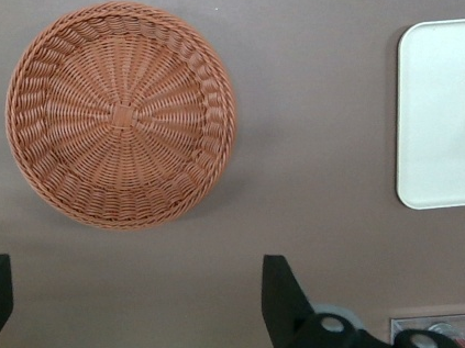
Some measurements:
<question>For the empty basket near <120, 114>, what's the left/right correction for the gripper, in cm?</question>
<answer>left: 5.6</answer>
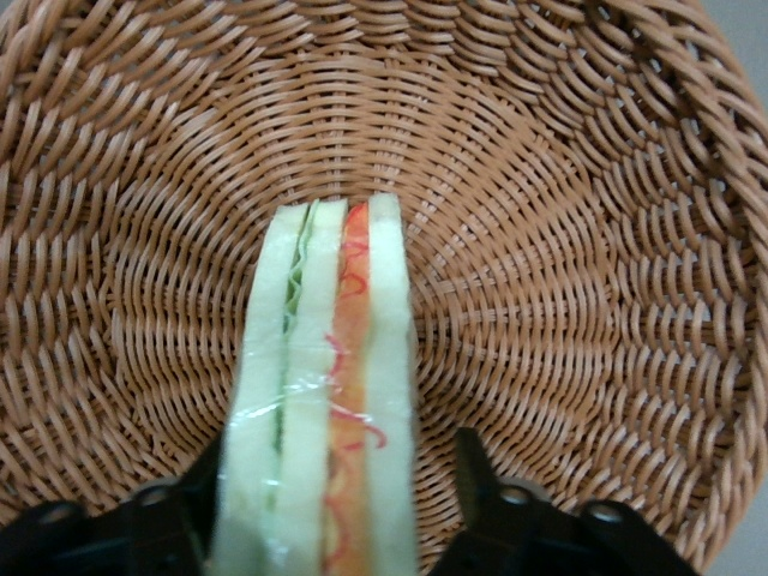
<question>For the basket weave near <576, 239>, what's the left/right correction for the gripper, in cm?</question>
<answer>right: 8.8</answer>
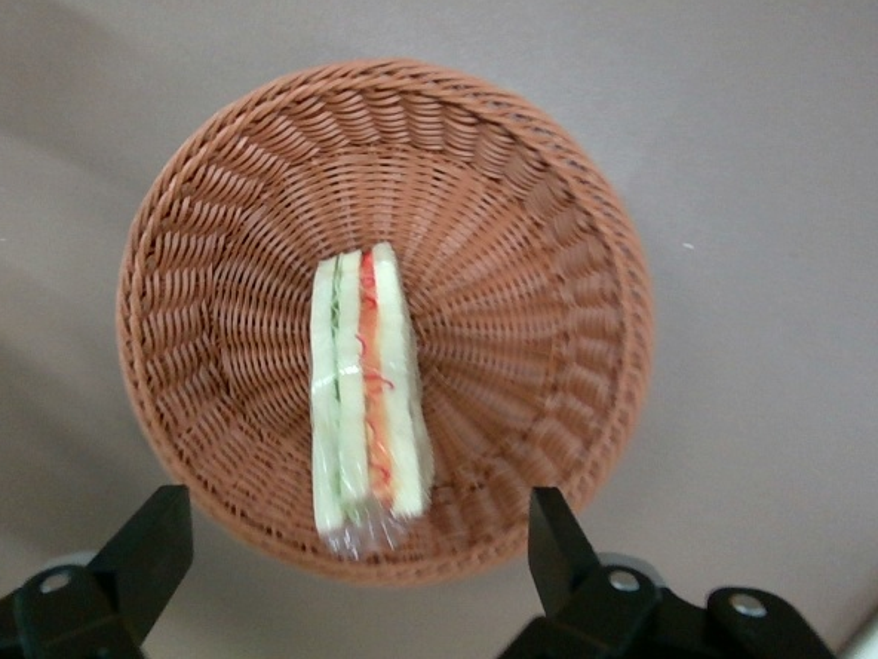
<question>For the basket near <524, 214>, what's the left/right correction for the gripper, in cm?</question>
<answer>right: 8.2</answer>
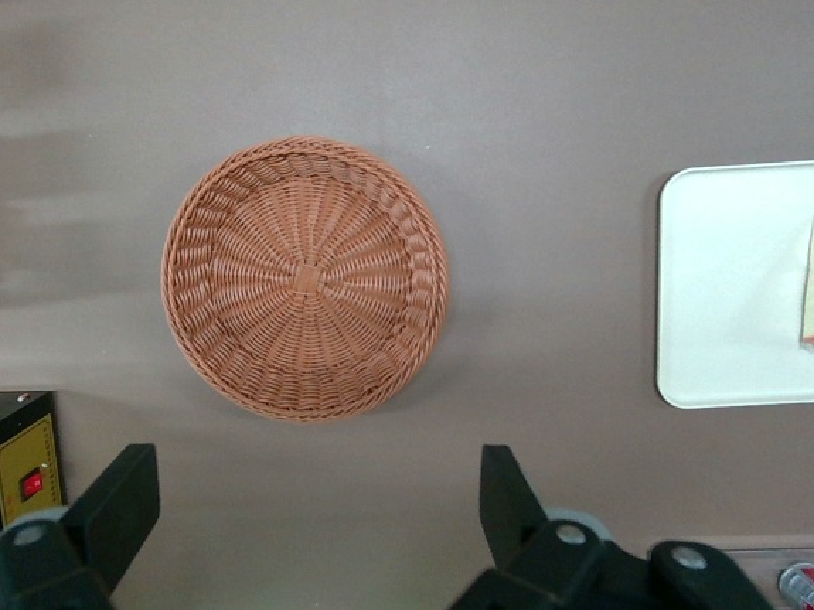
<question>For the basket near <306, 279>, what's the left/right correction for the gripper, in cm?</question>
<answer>left: 4.9</answer>
